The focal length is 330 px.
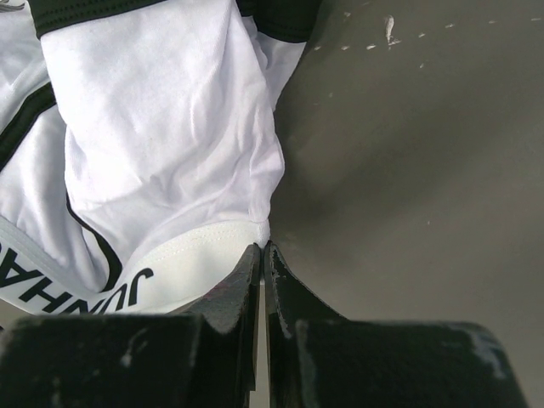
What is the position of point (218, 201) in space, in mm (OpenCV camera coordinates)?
(-25, -3, 160)

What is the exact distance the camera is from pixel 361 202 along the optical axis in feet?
0.581

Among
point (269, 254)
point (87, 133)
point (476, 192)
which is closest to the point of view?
point (269, 254)

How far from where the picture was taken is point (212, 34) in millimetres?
131

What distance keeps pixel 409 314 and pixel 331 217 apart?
7.6 centimetres

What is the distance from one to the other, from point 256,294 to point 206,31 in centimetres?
10.4

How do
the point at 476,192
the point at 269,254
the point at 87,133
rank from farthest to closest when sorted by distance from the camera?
the point at 476,192 > the point at 87,133 > the point at 269,254

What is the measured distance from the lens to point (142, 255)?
0.567ft

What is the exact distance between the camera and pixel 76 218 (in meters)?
0.179

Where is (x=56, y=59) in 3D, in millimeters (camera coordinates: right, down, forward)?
(-89, -61, 136)

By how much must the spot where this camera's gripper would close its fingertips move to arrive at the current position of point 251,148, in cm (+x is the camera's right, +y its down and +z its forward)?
(-0.6, -4.7, 0.5)

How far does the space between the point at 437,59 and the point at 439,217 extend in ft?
0.254

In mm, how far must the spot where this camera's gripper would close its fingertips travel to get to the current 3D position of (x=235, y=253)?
14

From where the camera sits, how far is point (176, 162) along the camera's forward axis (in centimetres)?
15.0

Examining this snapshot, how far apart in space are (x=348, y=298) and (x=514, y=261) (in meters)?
0.091

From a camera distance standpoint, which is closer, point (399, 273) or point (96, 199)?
point (96, 199)

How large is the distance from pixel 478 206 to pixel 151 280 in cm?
16.9

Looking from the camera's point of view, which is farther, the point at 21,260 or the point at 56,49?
the point at 21,260

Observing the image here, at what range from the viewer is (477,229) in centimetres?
17.4

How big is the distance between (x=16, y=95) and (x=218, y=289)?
15.3 centimetres

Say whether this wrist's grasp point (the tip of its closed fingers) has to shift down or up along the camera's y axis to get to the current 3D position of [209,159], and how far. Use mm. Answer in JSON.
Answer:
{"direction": "up", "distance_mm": 42}

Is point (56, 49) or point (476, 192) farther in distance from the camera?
point (476, 192)

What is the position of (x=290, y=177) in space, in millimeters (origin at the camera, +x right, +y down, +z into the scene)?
(10, -16, 178)

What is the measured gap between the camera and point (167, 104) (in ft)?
0.461

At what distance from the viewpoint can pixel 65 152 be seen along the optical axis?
16.3 cm

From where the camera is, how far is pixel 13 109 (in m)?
0.165

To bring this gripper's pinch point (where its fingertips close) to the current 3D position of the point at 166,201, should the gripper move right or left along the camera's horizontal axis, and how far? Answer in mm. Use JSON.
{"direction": "left", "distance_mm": 48}
